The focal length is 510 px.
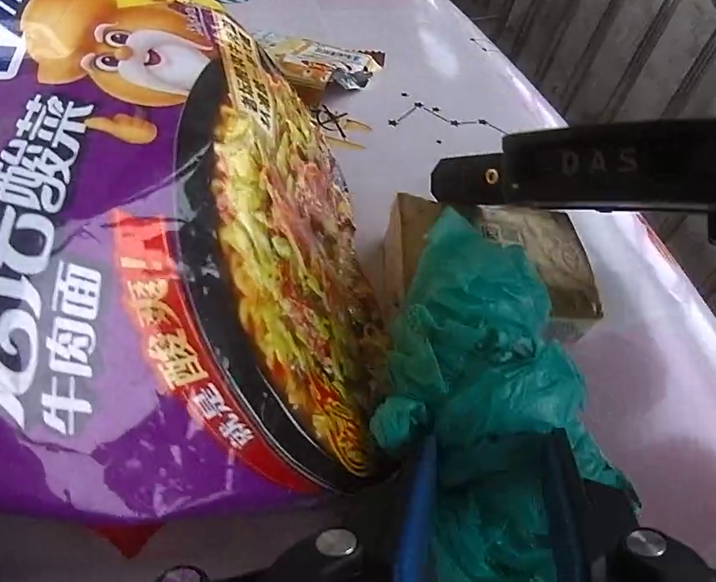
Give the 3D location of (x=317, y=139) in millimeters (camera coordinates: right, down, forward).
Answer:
(-18, -60, 200)

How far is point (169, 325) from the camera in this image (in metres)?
0.10

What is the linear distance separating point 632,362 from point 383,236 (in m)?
0.12

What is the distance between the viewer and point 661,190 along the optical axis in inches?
3.51

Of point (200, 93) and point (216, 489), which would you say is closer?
point (216, 489)

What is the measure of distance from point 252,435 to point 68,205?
6.0cm

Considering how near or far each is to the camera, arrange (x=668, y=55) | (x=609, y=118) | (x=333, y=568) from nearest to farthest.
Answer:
(x=333, y=568) < (x=668, y=55) < (x=609, y=118)

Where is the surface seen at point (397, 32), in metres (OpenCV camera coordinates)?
(0.020, -0.192, 0.346)

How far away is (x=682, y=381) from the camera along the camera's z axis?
18.7 centimetres

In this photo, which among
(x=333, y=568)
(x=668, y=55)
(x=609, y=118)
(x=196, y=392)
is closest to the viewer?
(x=333, y=568)

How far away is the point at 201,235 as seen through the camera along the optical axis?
0.363ft

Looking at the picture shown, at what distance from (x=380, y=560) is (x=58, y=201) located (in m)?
0.09

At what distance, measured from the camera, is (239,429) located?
99 mm

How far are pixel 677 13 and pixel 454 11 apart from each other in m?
0.71

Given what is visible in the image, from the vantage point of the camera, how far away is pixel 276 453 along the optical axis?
4.07 inches

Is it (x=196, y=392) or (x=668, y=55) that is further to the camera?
(x=668, y=55)

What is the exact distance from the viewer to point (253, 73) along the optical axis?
15.8 centimetres

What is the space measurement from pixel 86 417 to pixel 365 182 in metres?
0.18

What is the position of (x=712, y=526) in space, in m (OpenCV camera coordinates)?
(0.130, 0.091, 0.145)

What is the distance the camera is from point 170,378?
0.305ft

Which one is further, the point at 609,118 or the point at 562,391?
the point at 609,118

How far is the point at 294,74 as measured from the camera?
20.9cm
